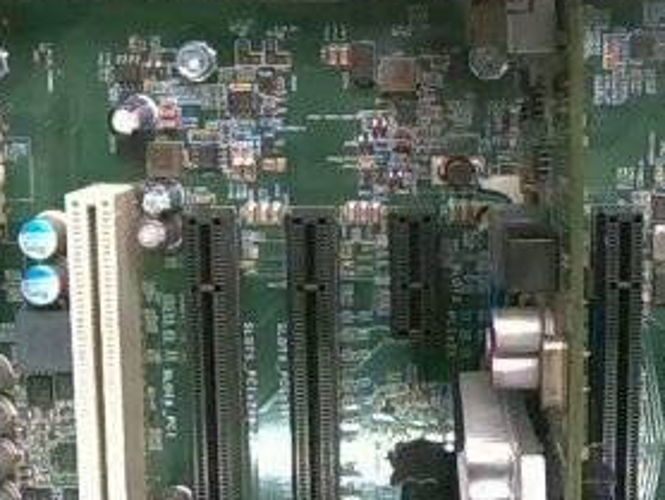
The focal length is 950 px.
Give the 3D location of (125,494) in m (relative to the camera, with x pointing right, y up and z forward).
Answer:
(-0.040, -0.048, 0.196)

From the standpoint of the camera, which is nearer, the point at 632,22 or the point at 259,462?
the point at 632,22

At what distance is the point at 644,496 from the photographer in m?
0.20

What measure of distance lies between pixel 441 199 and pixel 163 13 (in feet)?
0.22

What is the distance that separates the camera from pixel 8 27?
0.19 metres

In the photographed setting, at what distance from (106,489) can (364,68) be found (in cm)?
9.8

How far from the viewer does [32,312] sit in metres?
0.20

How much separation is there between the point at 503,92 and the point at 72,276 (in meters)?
0.09

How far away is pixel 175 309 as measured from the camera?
20.0 centimetres

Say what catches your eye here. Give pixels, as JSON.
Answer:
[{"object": "thin dark gpu card", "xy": [565, 300]}]

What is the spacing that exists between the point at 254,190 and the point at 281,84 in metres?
0.02

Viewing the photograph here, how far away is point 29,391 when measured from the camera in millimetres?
205

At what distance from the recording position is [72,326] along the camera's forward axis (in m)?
0.19

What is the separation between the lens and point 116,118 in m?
0.18

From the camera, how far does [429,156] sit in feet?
0.62

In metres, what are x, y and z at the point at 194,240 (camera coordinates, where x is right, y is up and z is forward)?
(-0.027, 0.002, 0.193)
